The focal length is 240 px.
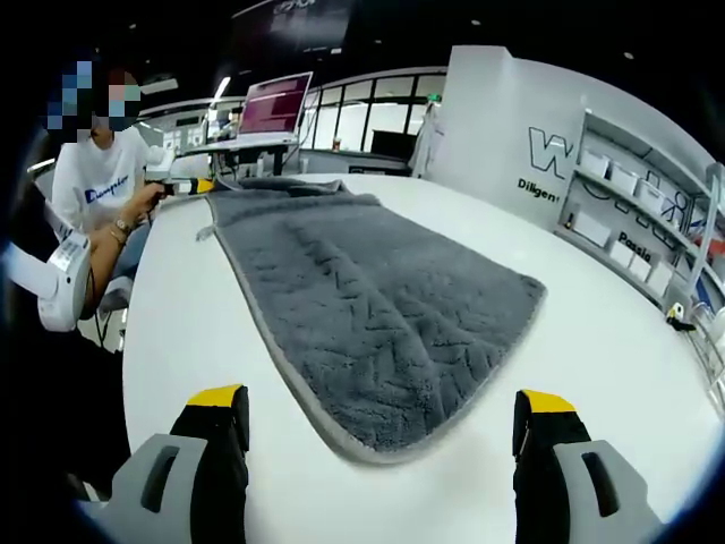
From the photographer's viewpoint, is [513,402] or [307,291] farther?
[307,291]

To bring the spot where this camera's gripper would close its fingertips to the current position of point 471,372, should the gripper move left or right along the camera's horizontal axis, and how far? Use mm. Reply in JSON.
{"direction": "right", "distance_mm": 56}

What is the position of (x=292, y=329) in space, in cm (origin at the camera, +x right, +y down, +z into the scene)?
(-5.8, 3.3, 16.3)

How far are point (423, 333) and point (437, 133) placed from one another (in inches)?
111.08

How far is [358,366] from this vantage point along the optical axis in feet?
0.471

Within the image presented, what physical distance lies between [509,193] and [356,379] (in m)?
2.739

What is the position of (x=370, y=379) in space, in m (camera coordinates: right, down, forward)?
(-0.002, 0.057, 0.137)

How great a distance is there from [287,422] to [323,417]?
0.068ft

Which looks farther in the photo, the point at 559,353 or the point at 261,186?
the point at 261,186

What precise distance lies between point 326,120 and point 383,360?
5.858m

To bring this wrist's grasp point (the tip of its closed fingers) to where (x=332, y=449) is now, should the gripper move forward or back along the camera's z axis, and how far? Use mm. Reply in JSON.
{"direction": "back", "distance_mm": 26}

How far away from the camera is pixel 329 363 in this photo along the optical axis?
142 mm

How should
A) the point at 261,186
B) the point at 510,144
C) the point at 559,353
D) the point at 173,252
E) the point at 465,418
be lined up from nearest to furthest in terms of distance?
the point at 465,418, the point at 559,353, the point at 173,252, the point at 261,186, the point at 510,144

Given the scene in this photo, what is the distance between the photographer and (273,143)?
56.4 centimetres

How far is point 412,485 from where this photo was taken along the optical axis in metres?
0.088

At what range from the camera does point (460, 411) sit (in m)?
0.124

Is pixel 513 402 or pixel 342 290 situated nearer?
pixel 513 402

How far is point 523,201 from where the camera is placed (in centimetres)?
210.8

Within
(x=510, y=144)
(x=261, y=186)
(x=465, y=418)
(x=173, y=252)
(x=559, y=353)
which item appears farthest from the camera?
(x=510, y=144)

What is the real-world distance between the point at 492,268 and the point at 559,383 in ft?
0.622

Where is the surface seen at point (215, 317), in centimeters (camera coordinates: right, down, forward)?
(-12.8, 2.8, 16.1)

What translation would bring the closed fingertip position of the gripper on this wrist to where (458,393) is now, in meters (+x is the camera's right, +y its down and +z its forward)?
(0.041, 0.014, 0.005)

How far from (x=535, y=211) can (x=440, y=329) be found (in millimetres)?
2617

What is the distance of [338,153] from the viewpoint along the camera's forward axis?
2264 mm

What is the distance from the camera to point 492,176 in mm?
2233

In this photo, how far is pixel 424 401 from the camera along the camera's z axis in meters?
0.126

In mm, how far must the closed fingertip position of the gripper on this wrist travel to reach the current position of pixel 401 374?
14
